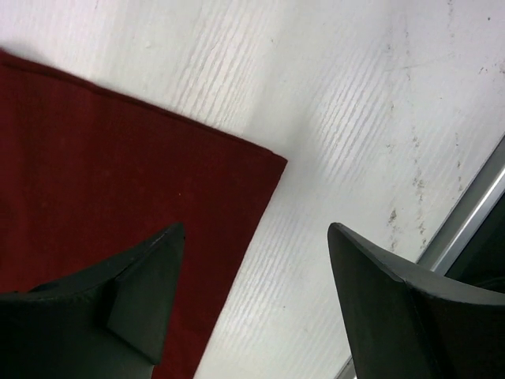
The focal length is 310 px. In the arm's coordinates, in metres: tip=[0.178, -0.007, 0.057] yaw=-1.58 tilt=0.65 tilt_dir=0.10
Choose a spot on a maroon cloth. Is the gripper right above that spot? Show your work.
Maroon cloth: at (104, 167)
Spot straight below the gripper: (262, 205)
Gap right in the image ≈ -0.099 m
Gap up in the image ≈ 0.023 m
Image right, in the arm's axes = (cos(yaw), sin(yaw)) = (cos(-1.58), sin(-1.58)) = (-0.009, -1.000)
Image up, in the arm's axes = (-sin(yaw), cos(yaw)) = (1.000, -0.009)
Move = gap right * image right + gap up * image up = -0.099 * (-0.009, -1.000) + 0.023 * (1.000, -0.009) = (0.024, 0.099) m
Target = tip + move = (0.178, -0.007) + (0.024, 0.099) = (0.202, 0.092) m
Distance to move = sqrt(0.024^2 + 0.099^2) = 0.102 m
Lined up (within 0.02 m)? 0.102 >= 0.02, so no
